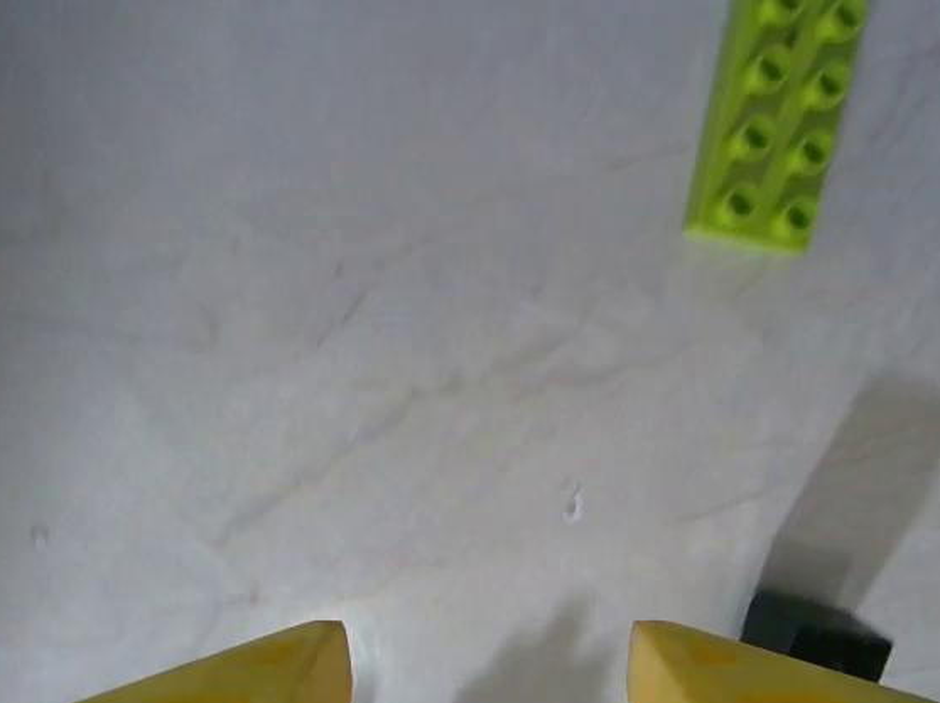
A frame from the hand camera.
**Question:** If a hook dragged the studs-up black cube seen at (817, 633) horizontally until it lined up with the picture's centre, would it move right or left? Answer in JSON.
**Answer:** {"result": "left"}

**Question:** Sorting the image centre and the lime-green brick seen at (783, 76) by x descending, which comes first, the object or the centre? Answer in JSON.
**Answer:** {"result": "the object"}

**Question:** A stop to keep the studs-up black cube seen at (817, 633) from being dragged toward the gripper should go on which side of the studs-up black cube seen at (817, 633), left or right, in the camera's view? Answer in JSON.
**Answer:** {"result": "left"}

